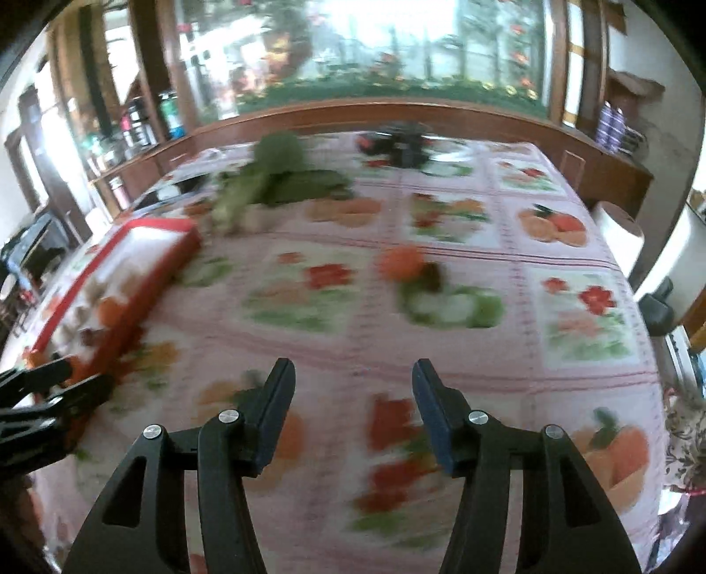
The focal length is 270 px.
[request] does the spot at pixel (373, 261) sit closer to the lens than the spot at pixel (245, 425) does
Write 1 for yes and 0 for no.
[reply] 0
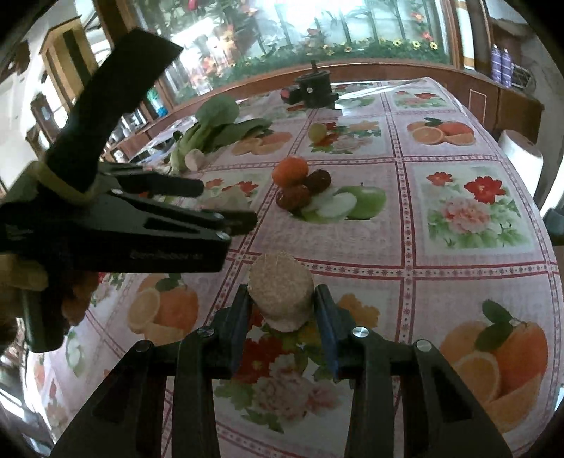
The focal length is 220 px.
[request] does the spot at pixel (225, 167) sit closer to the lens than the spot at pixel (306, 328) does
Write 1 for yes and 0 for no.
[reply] 0
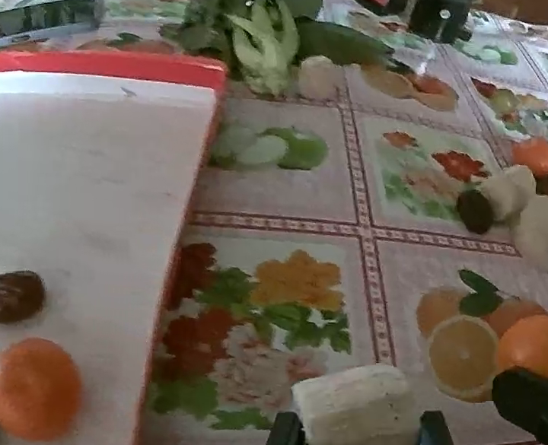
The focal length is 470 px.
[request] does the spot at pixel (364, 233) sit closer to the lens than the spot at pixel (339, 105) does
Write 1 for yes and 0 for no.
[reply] 1
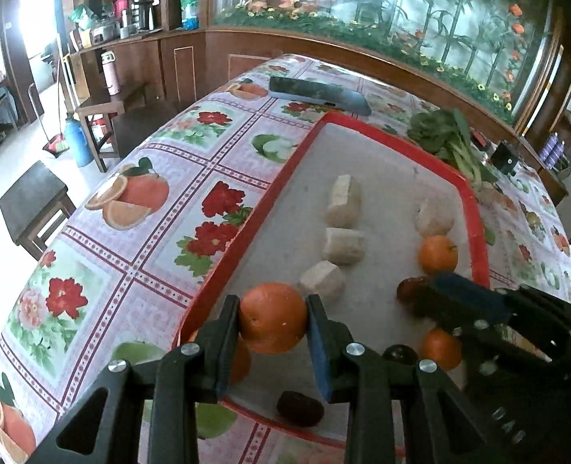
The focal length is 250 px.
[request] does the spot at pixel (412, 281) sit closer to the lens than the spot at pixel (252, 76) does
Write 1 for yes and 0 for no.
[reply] 1
